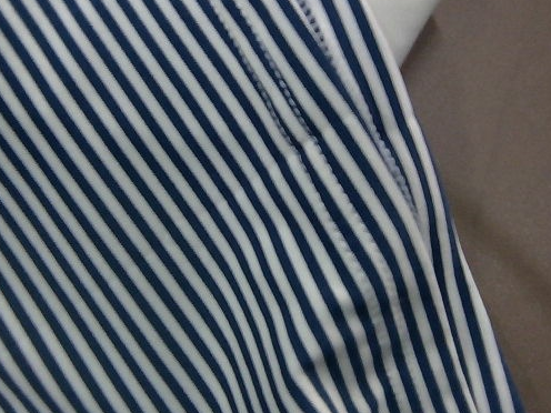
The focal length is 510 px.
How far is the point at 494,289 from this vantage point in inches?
5.81

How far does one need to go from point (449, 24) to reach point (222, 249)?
90 millimetres

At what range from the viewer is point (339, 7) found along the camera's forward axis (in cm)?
13.5

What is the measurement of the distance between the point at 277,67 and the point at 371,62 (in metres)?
0.025

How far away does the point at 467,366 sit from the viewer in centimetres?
13.9

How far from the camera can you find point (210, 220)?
0.141 m

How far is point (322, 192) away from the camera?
0.137m

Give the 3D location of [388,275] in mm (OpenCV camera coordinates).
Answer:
(29, 18, 136)

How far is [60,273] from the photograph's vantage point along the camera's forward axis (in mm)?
141

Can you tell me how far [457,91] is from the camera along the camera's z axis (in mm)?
147

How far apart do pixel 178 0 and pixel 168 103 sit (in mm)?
29

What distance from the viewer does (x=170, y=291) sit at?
0.464ft

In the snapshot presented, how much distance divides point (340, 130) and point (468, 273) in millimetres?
51

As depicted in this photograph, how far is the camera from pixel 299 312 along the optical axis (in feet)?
0.447

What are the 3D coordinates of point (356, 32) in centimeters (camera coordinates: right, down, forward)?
(2.1, -4.6, 13.5)

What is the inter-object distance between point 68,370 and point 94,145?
2.42 inches

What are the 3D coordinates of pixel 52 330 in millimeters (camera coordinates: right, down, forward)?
(-61, 34, 140)

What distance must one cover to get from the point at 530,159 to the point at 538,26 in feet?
0.125
